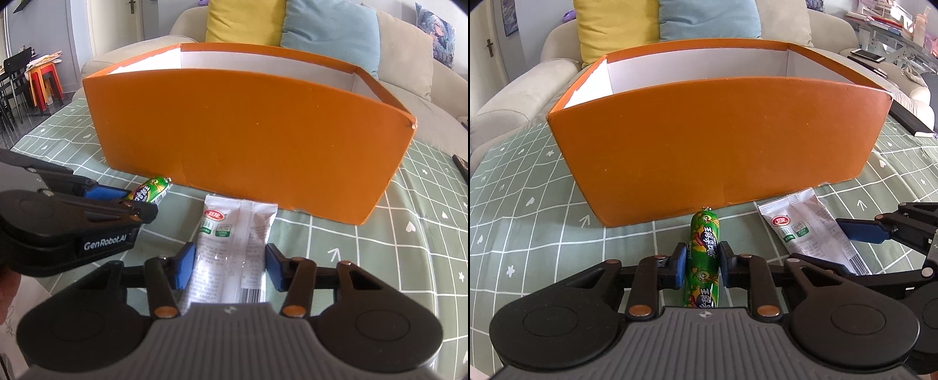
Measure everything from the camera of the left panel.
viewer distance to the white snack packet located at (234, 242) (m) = 0.147
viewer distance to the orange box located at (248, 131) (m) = 0.154
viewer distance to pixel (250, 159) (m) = 0.171
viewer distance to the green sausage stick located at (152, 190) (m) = 0.190
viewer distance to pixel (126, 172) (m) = 0.233
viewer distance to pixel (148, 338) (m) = 0.043
